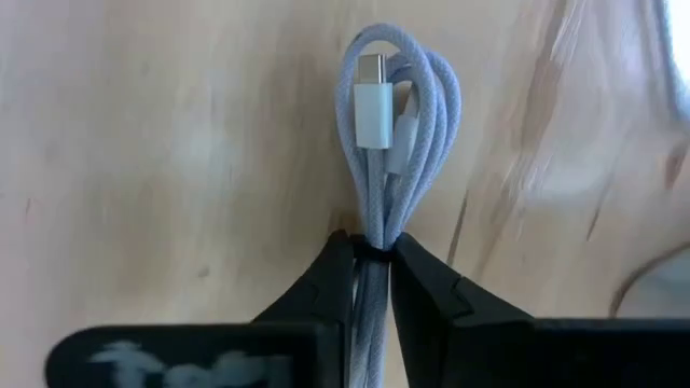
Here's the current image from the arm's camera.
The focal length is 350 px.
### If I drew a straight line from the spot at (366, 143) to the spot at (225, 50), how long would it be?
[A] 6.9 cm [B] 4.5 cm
B

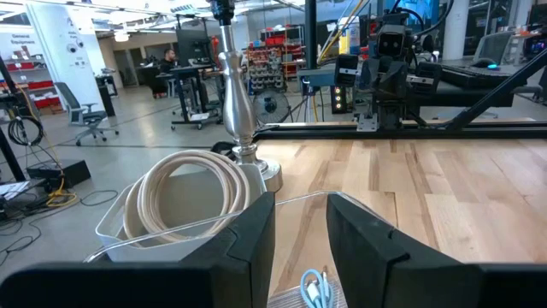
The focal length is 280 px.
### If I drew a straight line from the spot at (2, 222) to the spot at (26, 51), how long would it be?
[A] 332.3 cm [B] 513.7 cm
A

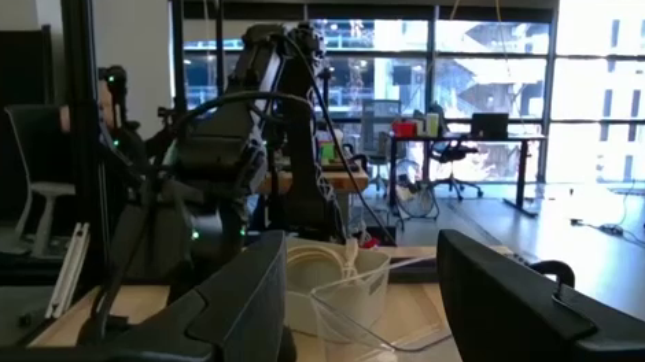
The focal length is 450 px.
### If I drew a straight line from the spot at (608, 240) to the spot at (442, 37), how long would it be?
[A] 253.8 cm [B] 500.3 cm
A

